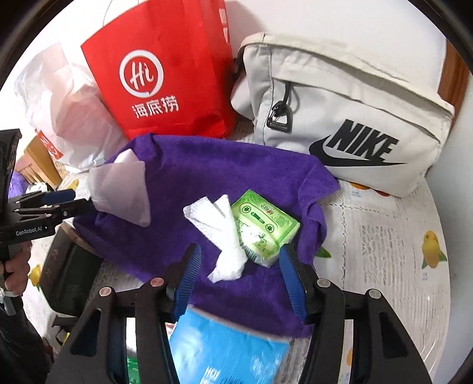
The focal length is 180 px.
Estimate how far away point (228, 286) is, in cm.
17.2
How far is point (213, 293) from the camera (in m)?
0.165
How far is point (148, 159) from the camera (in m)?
0.287
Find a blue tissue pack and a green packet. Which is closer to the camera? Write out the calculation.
Blue tissue pack: pixel (210, 352), depth ~ 9.5 cm
Green packet: pixel (265, 228), depth ~ 17.8 cm
Comparison: 9.5 < 17.8
Closer to the camera: blue tissue pack
